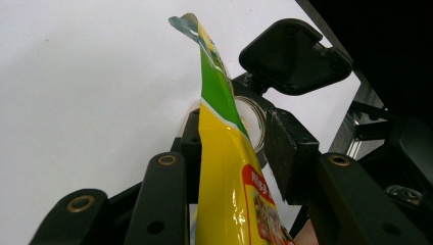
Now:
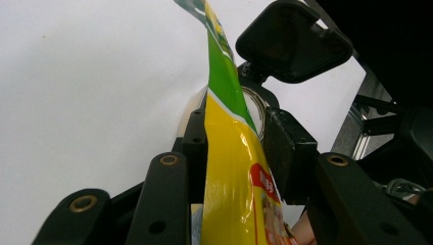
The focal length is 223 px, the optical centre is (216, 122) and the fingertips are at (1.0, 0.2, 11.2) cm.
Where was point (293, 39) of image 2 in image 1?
[295, 55]
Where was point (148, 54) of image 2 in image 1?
[150, 60]
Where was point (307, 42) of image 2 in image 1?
[308, 58]
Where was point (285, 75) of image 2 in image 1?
[285, 87]
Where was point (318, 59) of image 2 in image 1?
[318, 75]
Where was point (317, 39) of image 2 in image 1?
[318, 56]
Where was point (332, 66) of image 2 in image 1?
[331, 82]
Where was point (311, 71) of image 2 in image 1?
[311, 85]
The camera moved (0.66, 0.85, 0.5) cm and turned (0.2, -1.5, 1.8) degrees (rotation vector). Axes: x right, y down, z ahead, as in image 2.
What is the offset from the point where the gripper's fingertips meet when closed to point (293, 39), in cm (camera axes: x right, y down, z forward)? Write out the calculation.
Match in image 1: (295, 55)
Lens distortion: small
With the camera's turn undone = (295, 55) rotated by (-0.2, 1.5, -1.8) degrees = (299, 53)
Disparity in y = 53 - 39 = 14 px
Pixels from centre = 53 - 122 = -69 px
Depth = (focal length * move down - pixels from centre * move ahead) / disparity = (223 * 0.85 - (-69) * 0.5) / 14 = (189.55 - (-34.5)) / 14 = 224.05 / 14 = 16.0 cm
Right of the camera = (x - centre x) * depth / focal length = (293 - 216) * 16.0 / 223 = 5.5 cm
Down from the camera = (y - centre y) * depth / focal length = (39 - 122) * 16.0 / 223 = -6.0 cm
From the fingertips = (right, down, depth) - fingertips = (5.5, -6.0, 16.0) - (1.0, 0.2, 11.2) = (4.5, -6.2, 4.8) cm
Would the fingertips close on that exact spot? no
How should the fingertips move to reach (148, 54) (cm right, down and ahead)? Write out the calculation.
Match in image 1: (150, 60)
Lens distortion: small
With the camera's turn undone = (150, 60) rotated by (-0.2, 1.5, -1.8) degrees = (154, 63)
Disparity in y = 63 - 54 = 9 px, too small to triangulate
Depth: about 26.0 cm
Right of the camera = (x - centre x) * depth / focal length = (148 - 216) * 26.0 / 223 = -7.9 cm
Down from the camera = (y - centre y) * depth / focal length = (54 - 122) * 26.0 / 223 = -7.9 cm
From the fingertips = (right, down, depth) - fingertips = (-7.9, -7.9, 26.0) - (1.0, 0.2, 11.2) = (-8.9, -8.1, 14.8) cm
Would the fingertips close on that exact spot? no
